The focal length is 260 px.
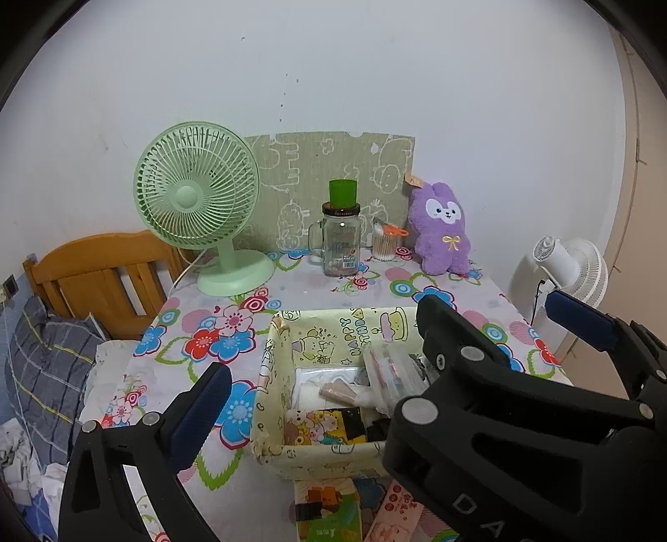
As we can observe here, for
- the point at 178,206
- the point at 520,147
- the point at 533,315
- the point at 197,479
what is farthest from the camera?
the point at 533,315

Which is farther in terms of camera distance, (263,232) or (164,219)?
(263,232)

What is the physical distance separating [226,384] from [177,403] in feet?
0.100

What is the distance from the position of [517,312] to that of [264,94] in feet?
2.273

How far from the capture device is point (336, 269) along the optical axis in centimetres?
50.5

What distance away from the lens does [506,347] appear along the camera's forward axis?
1.135ft

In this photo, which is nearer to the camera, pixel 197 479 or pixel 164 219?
pixel 197 479

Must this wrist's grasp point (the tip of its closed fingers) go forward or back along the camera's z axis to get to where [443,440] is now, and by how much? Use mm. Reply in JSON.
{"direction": "back", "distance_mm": 86}

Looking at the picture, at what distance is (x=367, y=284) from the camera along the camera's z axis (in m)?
0.499

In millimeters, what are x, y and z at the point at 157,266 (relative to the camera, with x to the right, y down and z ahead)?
(-504, -71, 595)

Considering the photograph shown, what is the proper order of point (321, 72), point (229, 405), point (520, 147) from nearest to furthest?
point (229, 405)
point (321, 72)
point (520, 147)

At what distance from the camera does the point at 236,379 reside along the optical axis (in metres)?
0.308

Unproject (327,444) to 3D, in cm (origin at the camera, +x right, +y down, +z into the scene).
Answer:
(-0.8, 13.7, 20.1)

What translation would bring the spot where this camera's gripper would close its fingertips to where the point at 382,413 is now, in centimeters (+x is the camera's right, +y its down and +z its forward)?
(4.0, 7.1, 7.2)

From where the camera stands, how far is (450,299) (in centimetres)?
45.6

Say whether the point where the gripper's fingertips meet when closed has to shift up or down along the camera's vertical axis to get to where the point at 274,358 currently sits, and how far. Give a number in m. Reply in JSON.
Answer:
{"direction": "down", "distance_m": 0.027}

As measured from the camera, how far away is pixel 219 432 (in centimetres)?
24.3

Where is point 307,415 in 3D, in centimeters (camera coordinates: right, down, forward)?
(-2.7, 11.6, 21.8)

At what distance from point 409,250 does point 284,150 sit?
0.384 meters

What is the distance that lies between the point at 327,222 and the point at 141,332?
711 mm

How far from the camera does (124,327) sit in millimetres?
667

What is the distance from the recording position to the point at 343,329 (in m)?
0.279

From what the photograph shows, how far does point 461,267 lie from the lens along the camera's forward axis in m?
0.520

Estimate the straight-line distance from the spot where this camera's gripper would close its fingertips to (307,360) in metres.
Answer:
0.182

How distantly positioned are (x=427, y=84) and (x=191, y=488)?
813 millimetres

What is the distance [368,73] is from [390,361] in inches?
22.36
